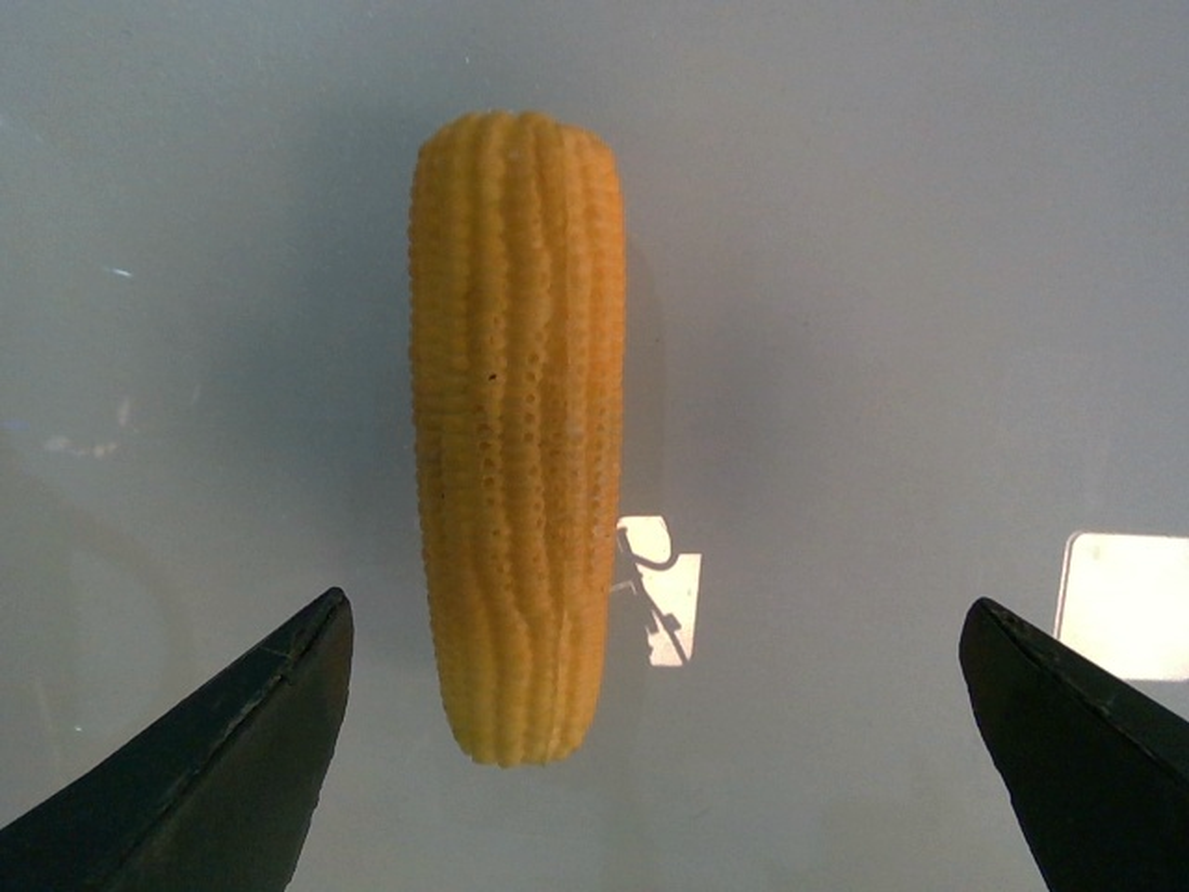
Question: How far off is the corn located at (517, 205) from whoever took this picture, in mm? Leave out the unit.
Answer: 157

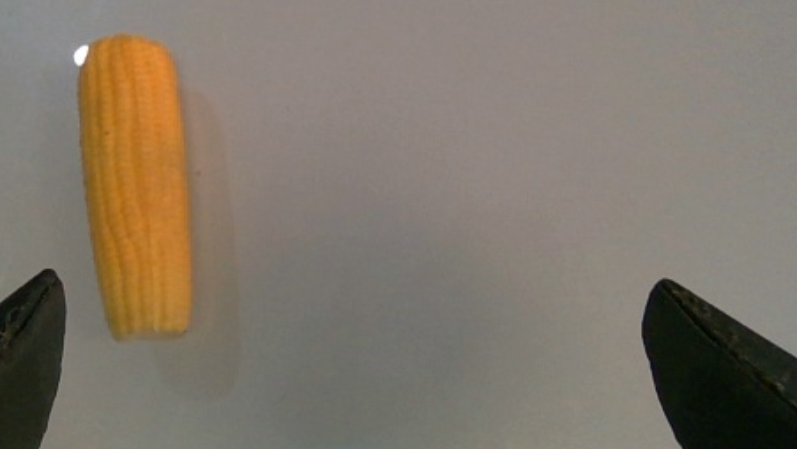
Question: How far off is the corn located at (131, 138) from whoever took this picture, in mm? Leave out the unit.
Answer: 333

